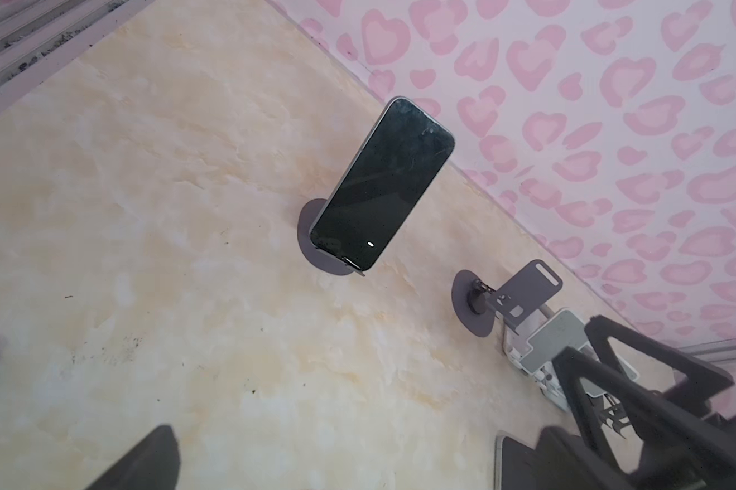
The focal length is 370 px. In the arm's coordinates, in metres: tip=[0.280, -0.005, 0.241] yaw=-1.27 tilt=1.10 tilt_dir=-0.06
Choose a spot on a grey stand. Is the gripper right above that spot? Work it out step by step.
Grey stand: at (534, 284)
Spot straight below the gripper: (165, 455)
Gap right in the image ≈ 0.349 m
Gap up in the image ≈ 0.168 m
Image right, in the arm's axes = (cos(yaw), sin(yaw)) = (cos(-1.27), sin(-1.27)) = (0.296, -0.955)
Image up, in the arm's axes = (-sin(yaw), cos(yaw)) = (0.955, 0.296)
Move = gap right × image right + gap up × image up = 0.349 × (0.296, -0.955) + 0.168 × (0.955, 0.296) = (0.264, -0.284) m
Target = tip + move = (0.280, -0.005) + (0.264, -0.284) = (0.544, -0.289) m
Distance to move = √(0.264² + (-0.284)²) = 0.388 m
Lined up (within 0.02 m)? 0.388 ≥ 0.02, so no
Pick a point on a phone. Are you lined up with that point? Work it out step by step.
Phone: at (404, 151)
Spot straight below the gripper: (165, 455)
Gap right in the image ≈ 0.113 m
Gap up in the image ≈ 0.214 m
Image right, in the arm's axes = (cos(yaw), sin(yaw)) = (cos(-1.27), sin(-1.27)) = (0.296, -0.955)
Image up, in the arm's axes = (-sin(yaw), cos(yaw)) = (0.955, 0.296)
Move = gap right × image right + gap up × image up = 0.113 × (0.296, -0.955) + 0.214 × (0.955, 0.296) = (0.238, -0.045) m
Target = tip + move = (0.280, -0.005) + (0.238, -0.045) = (0.518, -0.050) m
Distance to move = √(0.238² + (-0.045)²) = 0.242 m
Lined up (within 0.02 m)? 0.242 ≥ 0.02, so no
